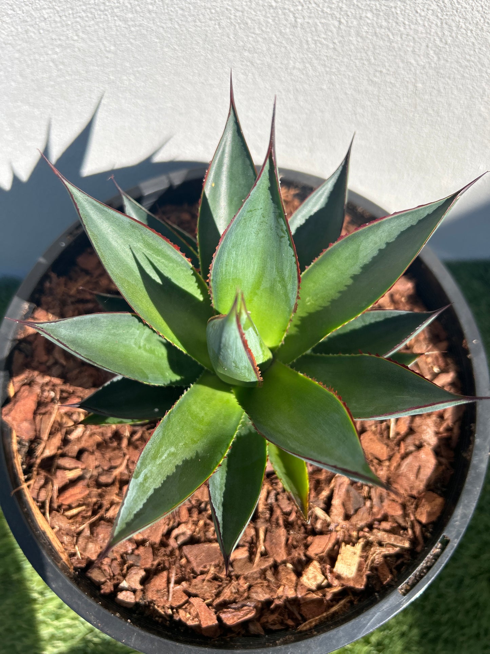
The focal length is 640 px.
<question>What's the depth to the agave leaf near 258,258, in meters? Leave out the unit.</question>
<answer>0.35</answer>
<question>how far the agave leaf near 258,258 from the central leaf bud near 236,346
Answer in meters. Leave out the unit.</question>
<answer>0.06</answer>
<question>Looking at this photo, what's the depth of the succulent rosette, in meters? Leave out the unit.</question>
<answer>0.33</answer>
